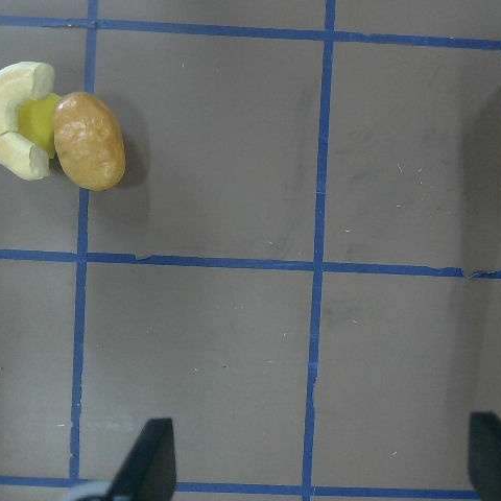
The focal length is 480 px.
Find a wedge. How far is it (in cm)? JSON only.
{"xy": [10, 132], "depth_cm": 44.4}
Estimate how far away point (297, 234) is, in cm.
50.4
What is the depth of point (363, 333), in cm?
50.9
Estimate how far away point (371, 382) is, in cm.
51.1
